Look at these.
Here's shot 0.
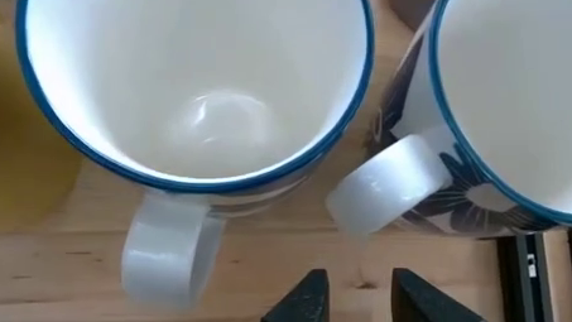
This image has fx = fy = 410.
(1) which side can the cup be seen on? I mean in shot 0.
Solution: Left.
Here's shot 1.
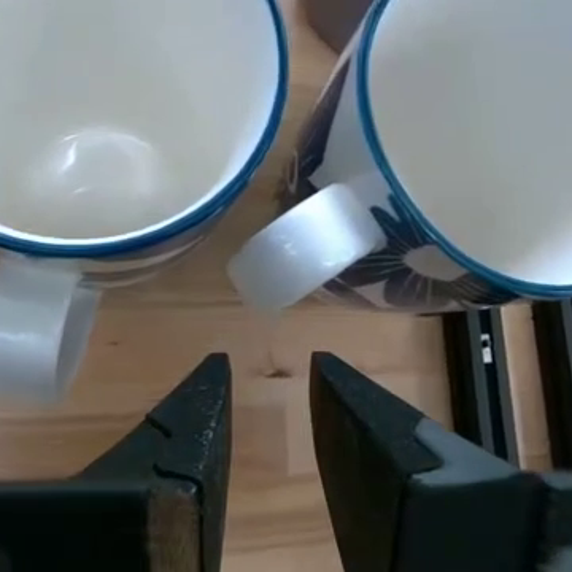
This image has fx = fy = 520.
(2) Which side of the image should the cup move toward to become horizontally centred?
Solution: Right.
